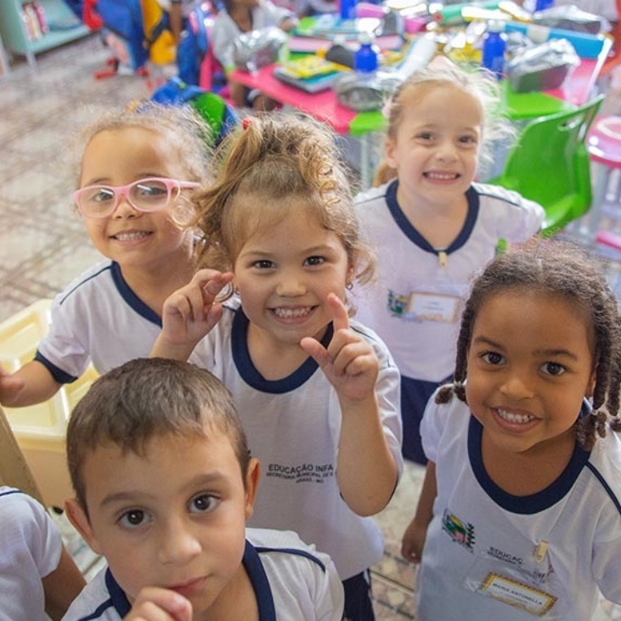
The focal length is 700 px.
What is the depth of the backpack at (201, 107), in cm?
217.6
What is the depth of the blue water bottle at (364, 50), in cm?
310.0
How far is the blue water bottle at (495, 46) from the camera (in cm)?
307.4
